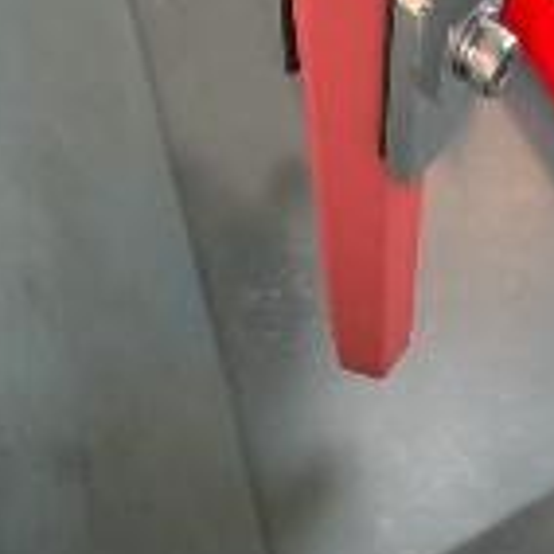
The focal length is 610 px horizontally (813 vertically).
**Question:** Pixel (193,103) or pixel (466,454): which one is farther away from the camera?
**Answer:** Pixel (193,103)

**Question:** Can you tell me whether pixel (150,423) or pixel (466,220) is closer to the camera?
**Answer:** Pixel (150,423)

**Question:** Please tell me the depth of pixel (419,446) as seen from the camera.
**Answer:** 12.4 inches

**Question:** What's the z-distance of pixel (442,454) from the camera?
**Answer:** 12.4 inches

